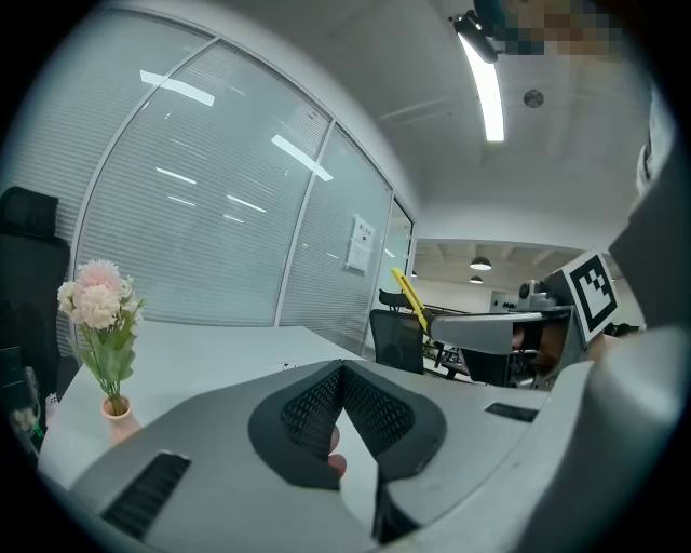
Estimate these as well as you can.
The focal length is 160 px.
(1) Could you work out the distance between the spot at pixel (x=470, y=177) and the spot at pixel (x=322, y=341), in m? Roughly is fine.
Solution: 3.46 m
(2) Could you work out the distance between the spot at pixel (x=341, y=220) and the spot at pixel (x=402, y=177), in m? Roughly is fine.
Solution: 1.50 m
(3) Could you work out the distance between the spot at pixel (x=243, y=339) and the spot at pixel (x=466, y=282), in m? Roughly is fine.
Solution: 5.49 m
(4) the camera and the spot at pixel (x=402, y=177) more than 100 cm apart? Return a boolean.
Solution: true
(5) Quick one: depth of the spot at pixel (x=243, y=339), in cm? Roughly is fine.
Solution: 64 cm
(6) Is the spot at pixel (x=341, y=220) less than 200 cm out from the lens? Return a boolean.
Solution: true
